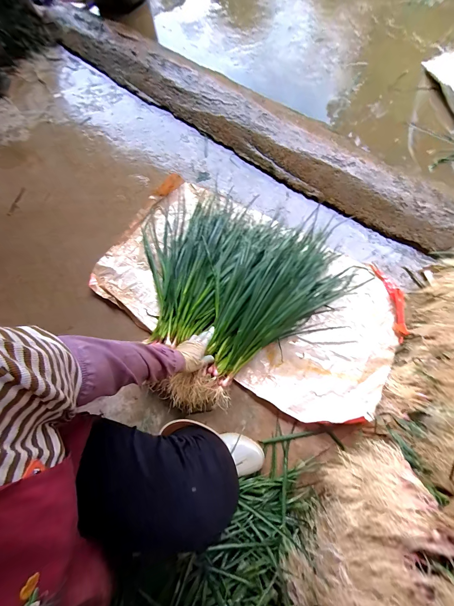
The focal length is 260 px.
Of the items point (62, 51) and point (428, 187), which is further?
point (62, 51)

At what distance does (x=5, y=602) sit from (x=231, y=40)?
5.995 ft

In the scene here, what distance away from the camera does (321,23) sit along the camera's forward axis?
1.35m

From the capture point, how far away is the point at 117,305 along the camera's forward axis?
81.9cm

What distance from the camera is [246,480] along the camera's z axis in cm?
63.5

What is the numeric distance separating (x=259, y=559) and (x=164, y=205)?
3.356 ft

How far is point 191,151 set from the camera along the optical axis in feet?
3.28

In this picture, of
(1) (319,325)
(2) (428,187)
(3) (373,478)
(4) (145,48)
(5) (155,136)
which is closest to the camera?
(3) (373,478)

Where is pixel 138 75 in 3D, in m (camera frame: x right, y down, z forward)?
(-0.380, -0.975, 1.115)

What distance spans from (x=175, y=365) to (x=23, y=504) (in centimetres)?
36.9

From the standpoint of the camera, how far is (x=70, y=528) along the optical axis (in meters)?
0.25

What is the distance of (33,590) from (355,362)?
758mm

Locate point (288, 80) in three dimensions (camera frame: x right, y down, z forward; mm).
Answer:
(286, -1029, 1204)

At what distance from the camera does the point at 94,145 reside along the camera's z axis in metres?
1.02

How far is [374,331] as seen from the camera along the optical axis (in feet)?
2.56

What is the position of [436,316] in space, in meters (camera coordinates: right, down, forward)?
(0.623, 0.040, 0.773)

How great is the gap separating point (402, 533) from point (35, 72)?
1.93 meters

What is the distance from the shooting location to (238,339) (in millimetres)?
699

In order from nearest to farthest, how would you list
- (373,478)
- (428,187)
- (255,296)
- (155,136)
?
(373,478) → (255,296) → (428,187) → (155,136)

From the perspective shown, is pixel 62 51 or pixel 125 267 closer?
pixel 125 267

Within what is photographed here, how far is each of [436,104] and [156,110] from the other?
3.807 feet

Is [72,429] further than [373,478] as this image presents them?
No

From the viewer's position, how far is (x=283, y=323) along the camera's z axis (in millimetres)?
726
